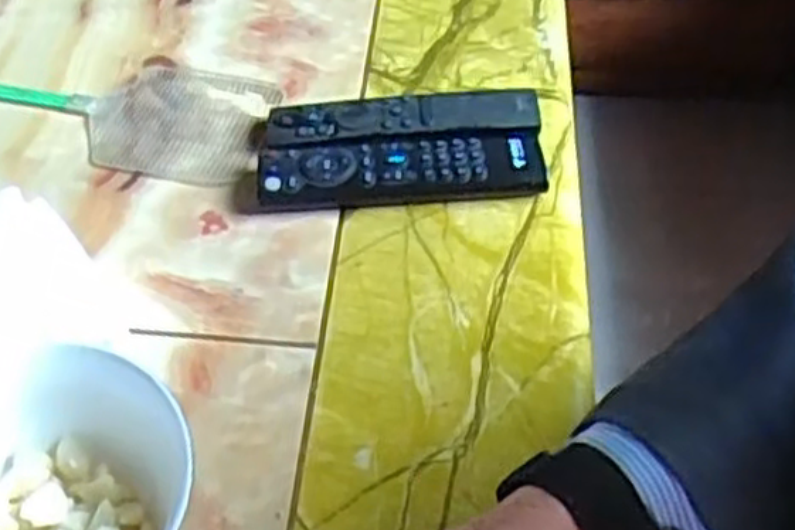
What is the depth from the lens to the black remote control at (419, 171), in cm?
57.5
